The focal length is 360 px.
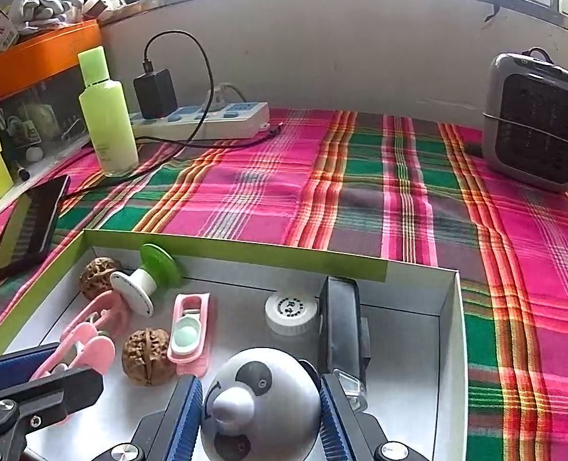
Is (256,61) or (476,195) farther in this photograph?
(256,61)

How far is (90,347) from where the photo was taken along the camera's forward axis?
0.420ft

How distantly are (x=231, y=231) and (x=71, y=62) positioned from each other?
477mm

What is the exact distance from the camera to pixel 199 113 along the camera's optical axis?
452 millimetres

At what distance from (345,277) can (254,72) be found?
1.578ft

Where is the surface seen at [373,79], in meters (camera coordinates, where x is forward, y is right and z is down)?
(0.516, 0.143, -0.243)

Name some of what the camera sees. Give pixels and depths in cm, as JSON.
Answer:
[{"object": "round white panda-faced ball toy", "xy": [260, 422], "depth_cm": 9.4}]

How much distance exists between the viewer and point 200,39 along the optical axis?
544 millimetres

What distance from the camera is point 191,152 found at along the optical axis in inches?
15.82

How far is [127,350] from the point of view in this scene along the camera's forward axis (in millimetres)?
152

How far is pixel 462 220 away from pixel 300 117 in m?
0.284

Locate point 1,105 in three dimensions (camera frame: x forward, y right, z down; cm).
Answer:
(44.9, -47.7, -25.0)

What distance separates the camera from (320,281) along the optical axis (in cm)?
19.3

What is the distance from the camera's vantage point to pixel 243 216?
279mm

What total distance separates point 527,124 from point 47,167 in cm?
63.6

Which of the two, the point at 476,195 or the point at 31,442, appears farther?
the point at 476,195

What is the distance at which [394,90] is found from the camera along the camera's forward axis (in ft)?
1.693

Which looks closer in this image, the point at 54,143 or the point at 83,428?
the point at 83,428
